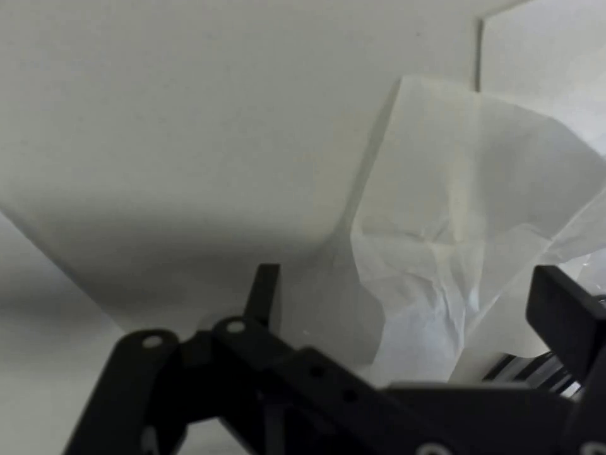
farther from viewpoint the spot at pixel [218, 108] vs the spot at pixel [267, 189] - The spot at pixel [267, 189]
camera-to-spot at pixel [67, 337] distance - 15 cm
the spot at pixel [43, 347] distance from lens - 15 cm
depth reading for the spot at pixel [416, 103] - 16 cm
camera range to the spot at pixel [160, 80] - 12 cm
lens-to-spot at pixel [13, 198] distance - 12 cm
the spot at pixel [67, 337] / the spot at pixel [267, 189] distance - 8 cm
